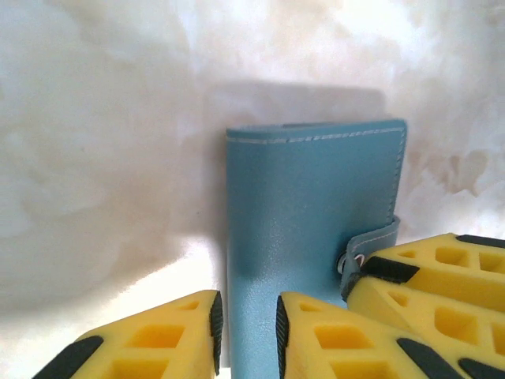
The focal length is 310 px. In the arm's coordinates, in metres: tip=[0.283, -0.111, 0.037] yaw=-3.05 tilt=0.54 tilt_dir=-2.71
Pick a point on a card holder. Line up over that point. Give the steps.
Card holder: pixel (312, 189)
Going straight down, the gripper lands at: (229, 282)
Offset right in the picture ≈ 0.026 m
Offset up in the picture ≈ 0.032 m
Picture right, in the arm's axes = (cos(yaw), sin(yaw)) = (cos(-3.05), sin(-3.05)) = (-0.996, -0.091)
Picture up, in the arm's axes = (-sin(yaw), cos(yaw)) = (0.091, -0.996)
Move = offset right * picture right + offset up * picture up = 0.026 * (-0.996, -0.091) + 0.032 * (0.091, -0.996) = (-0.023, -0.034) m
Goal = tip + move = (0.283, -0.111) + (-0.023, -0.034) = (0.260, -0.145) m
Distance to move = sqrt((-0.023)^2 + (-0.034)^2) = 0.041 m
Already lined up (within 0.02 m)? 0.041 >= 0.02, so no
